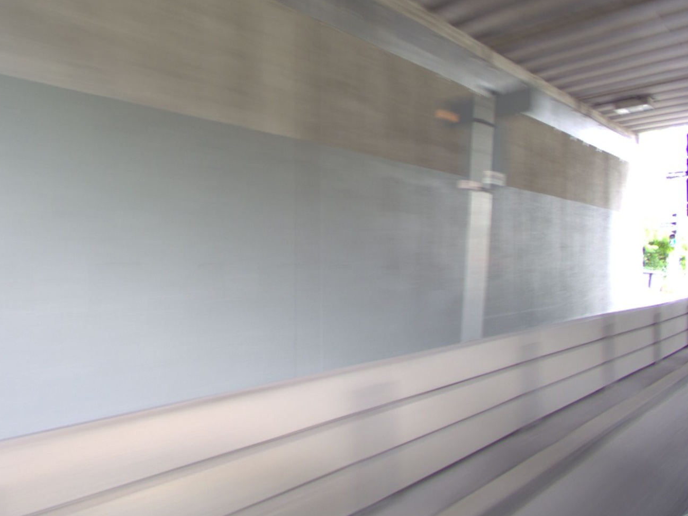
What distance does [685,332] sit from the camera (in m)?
8.82

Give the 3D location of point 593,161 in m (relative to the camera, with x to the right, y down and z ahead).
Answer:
(5.70, -2.15, 13.08)

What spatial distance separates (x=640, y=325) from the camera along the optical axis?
6966 mm

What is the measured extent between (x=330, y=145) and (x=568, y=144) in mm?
7596

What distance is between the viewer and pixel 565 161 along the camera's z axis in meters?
11.7

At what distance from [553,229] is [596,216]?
101 inches

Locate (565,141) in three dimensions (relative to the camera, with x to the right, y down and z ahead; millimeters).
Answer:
(4578, -2347, 11729)

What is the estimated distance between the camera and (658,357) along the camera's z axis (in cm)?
756

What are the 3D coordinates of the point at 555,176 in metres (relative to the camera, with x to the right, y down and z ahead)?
(4.26, -1.59, 11.37)

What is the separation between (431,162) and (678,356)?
4353mm

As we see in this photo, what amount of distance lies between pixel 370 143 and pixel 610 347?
3.48 metres

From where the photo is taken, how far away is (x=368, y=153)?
21.9ft

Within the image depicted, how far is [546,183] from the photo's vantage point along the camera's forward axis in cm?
1103

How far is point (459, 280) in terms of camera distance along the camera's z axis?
27.3ft

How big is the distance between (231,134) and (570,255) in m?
9.13

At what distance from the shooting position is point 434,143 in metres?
7.89

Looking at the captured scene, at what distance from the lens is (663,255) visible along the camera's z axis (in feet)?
97.6
